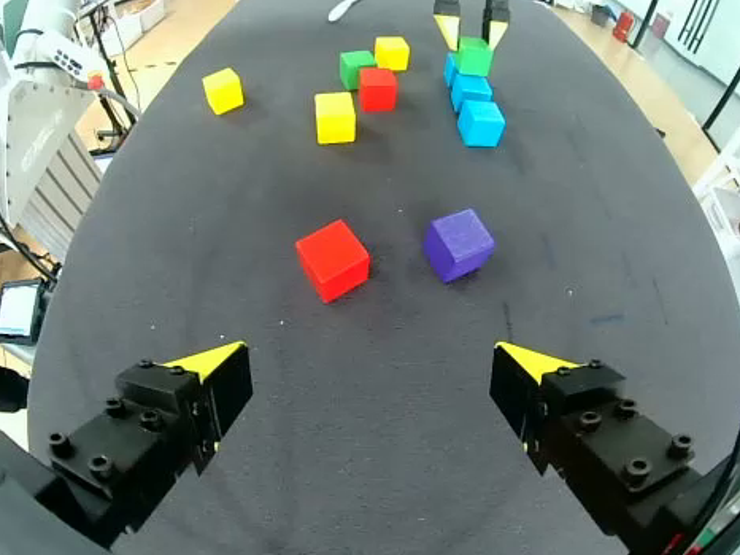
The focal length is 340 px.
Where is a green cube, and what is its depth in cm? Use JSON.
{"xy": [353, 59], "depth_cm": 29.7}
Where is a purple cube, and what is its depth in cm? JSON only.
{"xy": [459, 242], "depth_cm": 18.8}
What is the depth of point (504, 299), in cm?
20.2
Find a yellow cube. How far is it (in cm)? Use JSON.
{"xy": [223, 86], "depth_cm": 26.5}
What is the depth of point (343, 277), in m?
0.18
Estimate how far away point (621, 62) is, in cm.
241.4
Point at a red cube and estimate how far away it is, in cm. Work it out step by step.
Location: (332, 256)
Edges: (319, 230), (351, 289)
Apparent size = √((351 − 319)² + (289 − 230)²) = 67 px
Physical size ≈ 3.7 cm
Depth = focal length × physical size / apparent size = 340 × 3.7 / 67 = 18.8 cm
